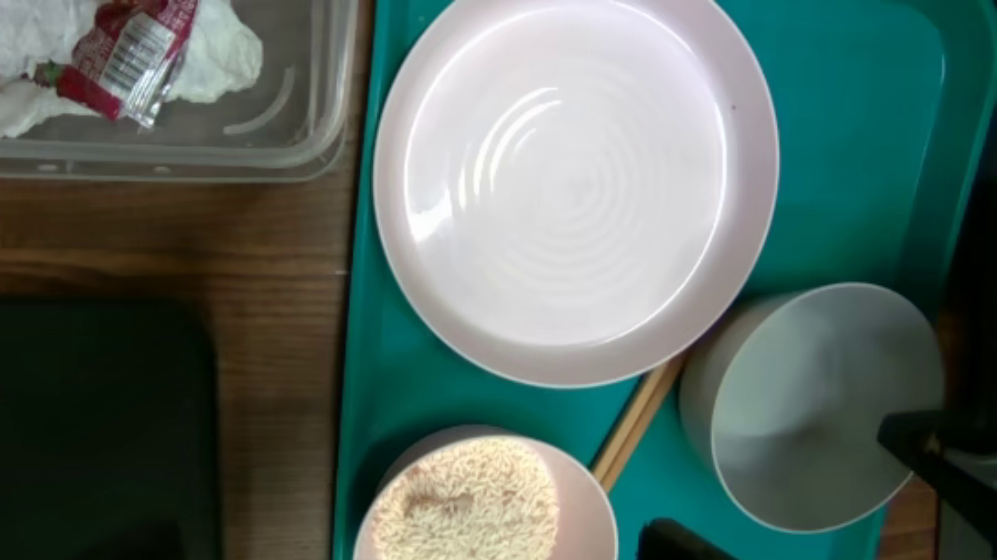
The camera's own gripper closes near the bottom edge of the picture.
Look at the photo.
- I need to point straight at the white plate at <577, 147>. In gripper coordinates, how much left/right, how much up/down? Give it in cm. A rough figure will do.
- Right 8 cm / up 3 cm.
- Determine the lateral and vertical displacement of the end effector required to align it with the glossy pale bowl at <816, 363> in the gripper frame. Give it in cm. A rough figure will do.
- Right 22 cm / down 8 cm.
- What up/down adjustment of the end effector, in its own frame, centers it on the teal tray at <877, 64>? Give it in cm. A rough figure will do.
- Up 6 cm.
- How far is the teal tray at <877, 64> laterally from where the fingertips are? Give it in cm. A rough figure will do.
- Right 23 cm.
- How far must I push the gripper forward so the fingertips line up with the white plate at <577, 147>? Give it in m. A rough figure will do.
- 0.21 m.
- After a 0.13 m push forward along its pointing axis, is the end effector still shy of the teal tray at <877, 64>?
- Yes.
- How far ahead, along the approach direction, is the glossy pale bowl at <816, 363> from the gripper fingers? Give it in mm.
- 206 mm.
